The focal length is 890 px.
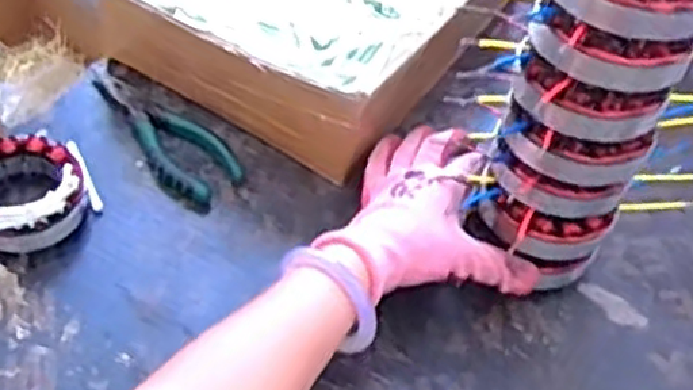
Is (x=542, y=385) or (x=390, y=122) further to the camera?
(x=390, y=122)

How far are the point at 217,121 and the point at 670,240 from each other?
0.34 m

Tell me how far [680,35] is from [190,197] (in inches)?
12.89

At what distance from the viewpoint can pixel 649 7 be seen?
1.521 feet

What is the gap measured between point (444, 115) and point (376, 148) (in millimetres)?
97

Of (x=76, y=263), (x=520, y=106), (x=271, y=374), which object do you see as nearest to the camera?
(x=271, y=374)

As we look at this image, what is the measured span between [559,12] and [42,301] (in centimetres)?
35.9

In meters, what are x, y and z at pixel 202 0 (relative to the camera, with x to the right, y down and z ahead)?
(-0.108, -0.145, 0.658)

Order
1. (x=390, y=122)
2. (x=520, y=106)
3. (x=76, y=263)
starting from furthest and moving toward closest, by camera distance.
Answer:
(x=390, y=122) > (x=76, y=263) > (x=520, y=106)

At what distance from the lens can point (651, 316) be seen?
0.61 m

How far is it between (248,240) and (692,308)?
30.3 cm

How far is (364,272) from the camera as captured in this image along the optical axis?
1.691 feet

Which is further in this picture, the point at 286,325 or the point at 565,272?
the point at 565,272

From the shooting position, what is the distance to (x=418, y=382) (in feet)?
1.83

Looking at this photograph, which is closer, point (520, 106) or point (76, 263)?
point (520, 106)

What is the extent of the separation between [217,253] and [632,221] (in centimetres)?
30.4

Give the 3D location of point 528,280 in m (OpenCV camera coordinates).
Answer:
(0.117, 0.056, 0.588)

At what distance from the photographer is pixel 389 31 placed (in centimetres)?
66.1

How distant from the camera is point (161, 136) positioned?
656 mm

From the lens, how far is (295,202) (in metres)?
0.65

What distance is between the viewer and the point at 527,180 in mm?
545

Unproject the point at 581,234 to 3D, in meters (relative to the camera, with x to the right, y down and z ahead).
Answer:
(0.147, 0.025, 0.578)

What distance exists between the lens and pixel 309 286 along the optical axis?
19.32 inches
